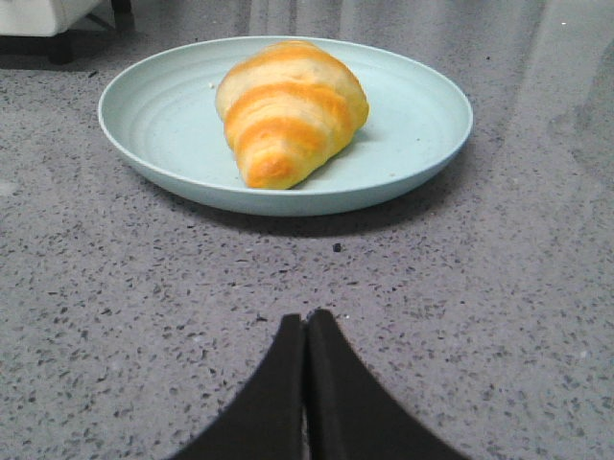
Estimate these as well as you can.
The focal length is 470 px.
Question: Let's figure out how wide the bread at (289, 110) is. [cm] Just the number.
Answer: 7.6

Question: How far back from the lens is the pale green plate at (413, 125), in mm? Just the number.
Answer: 286

